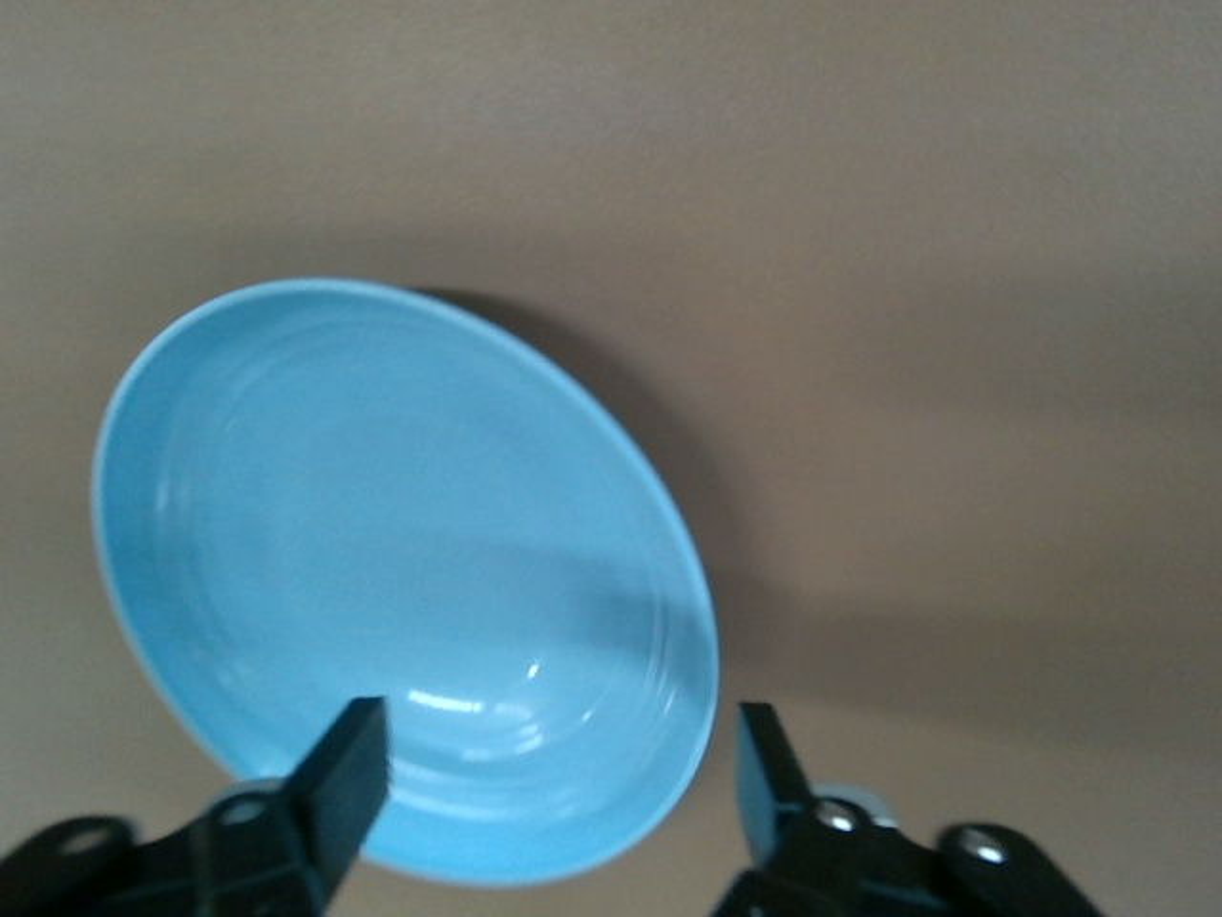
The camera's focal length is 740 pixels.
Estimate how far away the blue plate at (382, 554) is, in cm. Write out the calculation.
True size ≈ 19.6 cm
Edge pixels: (115, 394), (702, 759)
Size in the image = √((702 − 115)² + (759 − 394)²) = 691 px
Depth = focal length × true size ÷ size in the image = 740 × 19.6 ÷ 691 = 21.0 cm
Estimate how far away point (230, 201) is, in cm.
20.5
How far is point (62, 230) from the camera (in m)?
0.23
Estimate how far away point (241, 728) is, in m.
0.26
